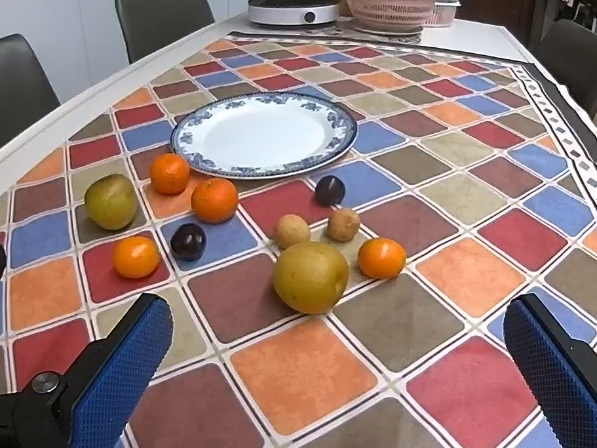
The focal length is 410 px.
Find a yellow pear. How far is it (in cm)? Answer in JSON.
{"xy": [311, 277], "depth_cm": 23.8}
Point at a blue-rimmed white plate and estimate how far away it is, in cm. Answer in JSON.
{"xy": [343, 125], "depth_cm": 47.6}
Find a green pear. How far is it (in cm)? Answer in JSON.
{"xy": [110, 202], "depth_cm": 29.8}
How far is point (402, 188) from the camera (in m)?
0.390
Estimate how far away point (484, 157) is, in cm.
45.2
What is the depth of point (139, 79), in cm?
65.4
